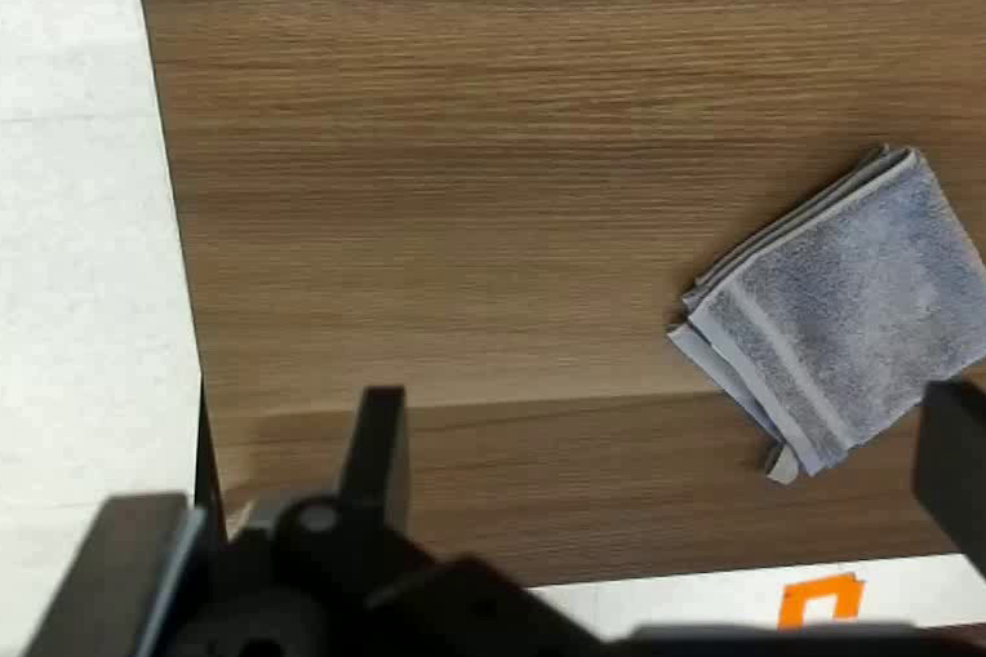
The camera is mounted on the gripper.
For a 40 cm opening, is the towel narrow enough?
Yep

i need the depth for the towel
63.6 cm

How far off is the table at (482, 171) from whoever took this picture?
56.9 cm

